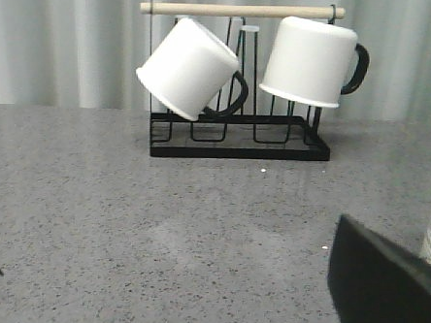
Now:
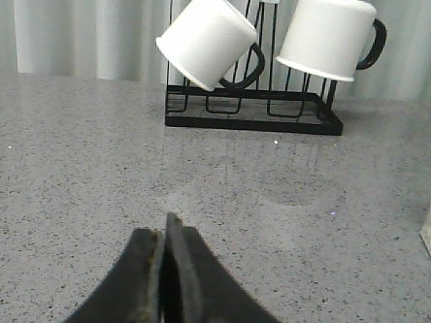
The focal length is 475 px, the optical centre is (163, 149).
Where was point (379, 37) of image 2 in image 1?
[361, 61]
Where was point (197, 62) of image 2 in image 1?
[179, 94]
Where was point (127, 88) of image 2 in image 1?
[110, 117]
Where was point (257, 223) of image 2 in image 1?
[248, 262]
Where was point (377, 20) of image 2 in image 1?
[358, 45]
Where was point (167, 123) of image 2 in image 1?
[152, 154]
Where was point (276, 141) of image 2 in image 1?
[263, 169]
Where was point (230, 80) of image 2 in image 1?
[214, 108]
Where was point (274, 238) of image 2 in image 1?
[265, 278]
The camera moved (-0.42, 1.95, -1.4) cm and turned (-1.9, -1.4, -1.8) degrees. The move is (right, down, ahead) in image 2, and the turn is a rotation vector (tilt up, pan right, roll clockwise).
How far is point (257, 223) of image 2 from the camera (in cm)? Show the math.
Match in image 1: (248, 262)
Lens distortion: small
Without the rotation = (248, 262) rotated by (1.9, 1.4, 1.8) degrees = (256, 249)
Shift in y = 249 - 223 = 26 px
Pixels from centre = 249 - 149 = 100 px
Depth = (focal length * move down - pixels from centre * move ahead) / shift = (475 * 1.95 - 100 * (-1.4)) / 26 = (926.25 - (-140)) / 26 = 1066.25 / 26 = 41.0 cm
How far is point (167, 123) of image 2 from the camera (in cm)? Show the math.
Match in image 1: (152, 154)
Lens distortion: small
Without the rotation = (152, 154) rotated by (1.9, 1.4, 1.8) degrees = (164, 138)
Shift in y = 138 - 123 = 15 px
Pixels from centre = 138 - 149 = -11 px
Depth = (focal length * move down - pixels from centre * move ahead) / shift = (475 * 1.95 - (-11) * (-1.4)) / 15 = (926.25 - 15.4) / 15 = 910.85 / 15 = 60.7 cm
